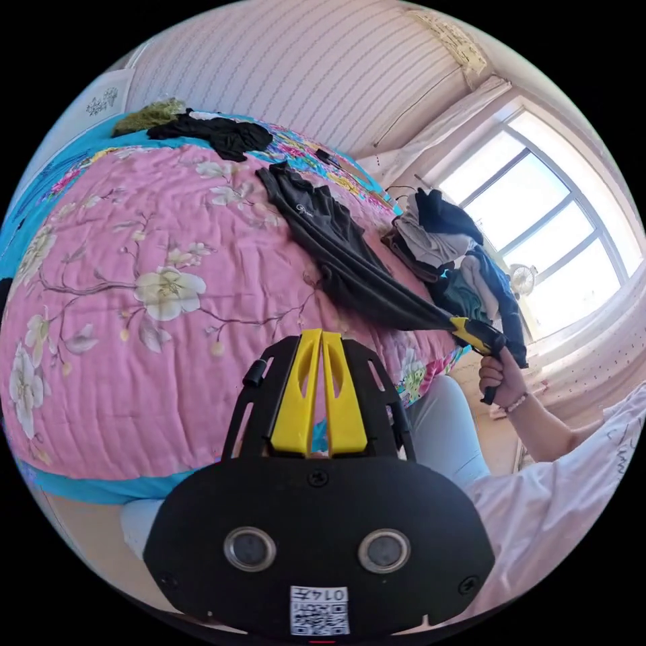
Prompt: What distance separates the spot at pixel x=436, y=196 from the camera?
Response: 495 mm

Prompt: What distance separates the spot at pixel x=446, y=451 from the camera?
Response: 326 mm

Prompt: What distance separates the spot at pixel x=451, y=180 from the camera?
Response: 1387 mm

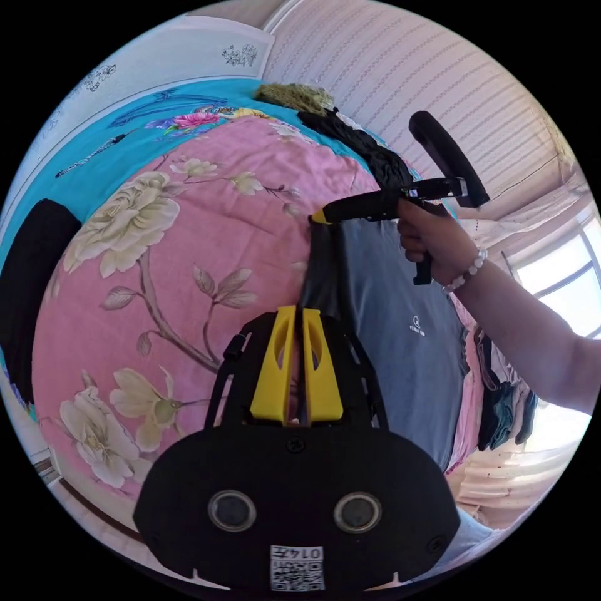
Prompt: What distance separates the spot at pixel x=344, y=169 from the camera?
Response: 366 mm

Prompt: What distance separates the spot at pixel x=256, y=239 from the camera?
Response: 204 mm

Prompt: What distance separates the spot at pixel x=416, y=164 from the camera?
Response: 1082 mm

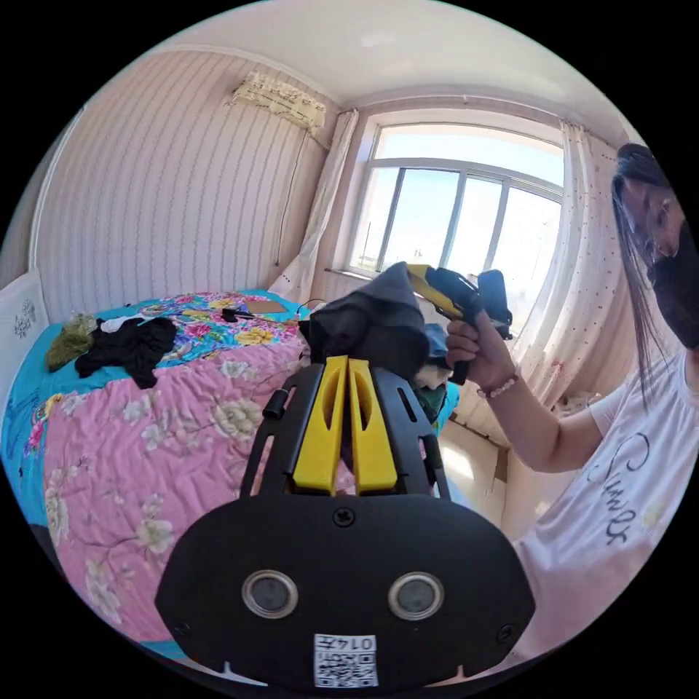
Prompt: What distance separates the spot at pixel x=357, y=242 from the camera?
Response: 2093 mm

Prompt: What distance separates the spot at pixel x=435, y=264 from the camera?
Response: 1684 mm

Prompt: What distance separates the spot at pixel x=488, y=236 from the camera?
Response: 1319 mm

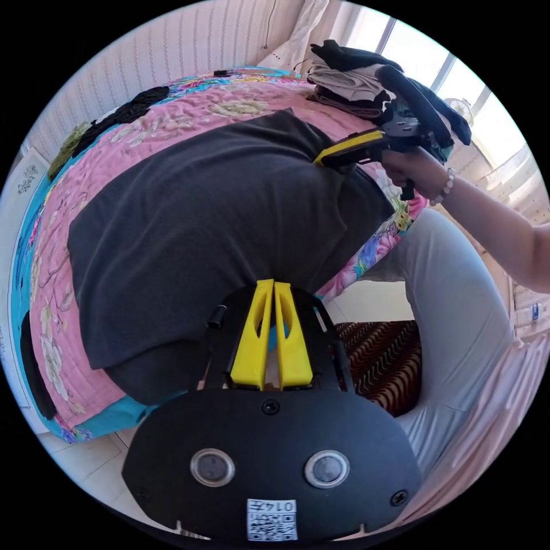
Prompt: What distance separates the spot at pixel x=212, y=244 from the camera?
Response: 158 mm

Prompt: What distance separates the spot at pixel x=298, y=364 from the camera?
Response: 65 mm

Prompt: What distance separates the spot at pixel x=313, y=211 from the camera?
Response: 188 mm

